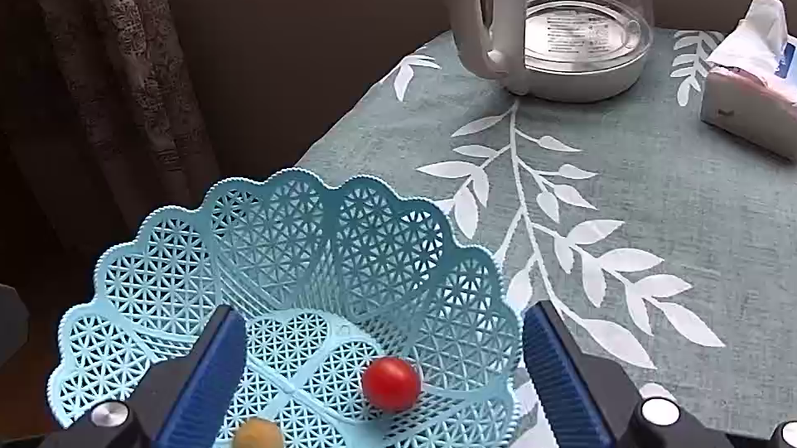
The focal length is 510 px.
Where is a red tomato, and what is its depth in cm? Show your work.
Position in the image: (391, 385)
Edges: (361, 384), (420, 384)
Size in pixels = 420 - 361 = 59 px
Actual size ≈ 2.7 cm
Distance from the camera = focal length × actual size / size in pixels = 510 × 2.7 / 59 = 23.3 cm
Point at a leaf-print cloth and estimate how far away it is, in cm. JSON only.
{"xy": [704, 281], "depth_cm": 24.3}
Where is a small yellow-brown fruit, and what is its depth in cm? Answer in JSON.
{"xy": [258, 441], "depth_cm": 19.4}
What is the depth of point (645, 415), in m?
0.071
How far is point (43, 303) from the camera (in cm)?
129.9
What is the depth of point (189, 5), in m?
0.897
